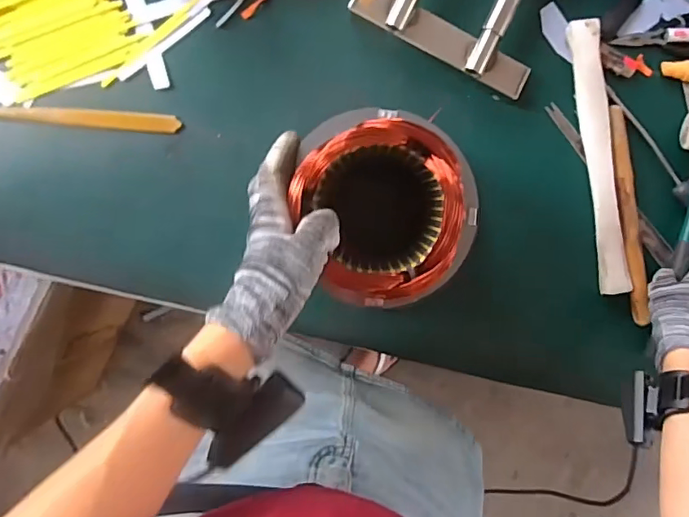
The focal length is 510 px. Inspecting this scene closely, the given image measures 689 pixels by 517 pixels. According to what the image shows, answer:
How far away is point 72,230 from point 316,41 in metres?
0.306

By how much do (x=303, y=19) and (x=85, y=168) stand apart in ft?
0.850

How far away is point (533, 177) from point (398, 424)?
32.3 centimetres

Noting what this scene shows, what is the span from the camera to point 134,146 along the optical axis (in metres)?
0.544

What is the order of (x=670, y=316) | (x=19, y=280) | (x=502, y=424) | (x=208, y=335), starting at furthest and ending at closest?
(x=502, y=424) > (x=19, y=280) > (x=670, y=316) > (x=208, y=335)

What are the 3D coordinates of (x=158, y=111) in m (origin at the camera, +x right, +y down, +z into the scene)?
(-0.178, -0.147, 0.543)

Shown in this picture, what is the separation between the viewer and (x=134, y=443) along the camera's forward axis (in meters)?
0.322

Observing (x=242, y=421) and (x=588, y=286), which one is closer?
(x=242, y=421)

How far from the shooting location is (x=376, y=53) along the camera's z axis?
0.543m

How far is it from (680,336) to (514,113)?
28.7 cm

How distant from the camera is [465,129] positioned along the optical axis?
55.2 centimetres

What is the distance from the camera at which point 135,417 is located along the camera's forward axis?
1.056 feet

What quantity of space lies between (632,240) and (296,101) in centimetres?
39.9

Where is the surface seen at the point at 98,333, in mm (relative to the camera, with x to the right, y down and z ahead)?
(-495, 154, 1177)

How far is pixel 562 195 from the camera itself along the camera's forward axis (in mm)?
541

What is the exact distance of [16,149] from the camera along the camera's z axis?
0.532 metres

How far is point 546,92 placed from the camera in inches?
20.88

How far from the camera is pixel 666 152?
0.522 meters

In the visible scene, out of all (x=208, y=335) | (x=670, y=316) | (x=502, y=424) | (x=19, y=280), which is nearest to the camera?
(x=208, y=335)

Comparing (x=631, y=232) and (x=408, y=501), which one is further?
(x=631, y=232)

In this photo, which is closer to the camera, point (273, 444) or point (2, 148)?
point (273, 444)

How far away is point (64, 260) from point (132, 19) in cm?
24.5

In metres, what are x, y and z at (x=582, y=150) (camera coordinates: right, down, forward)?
(0.266, -0.121, 0.526)
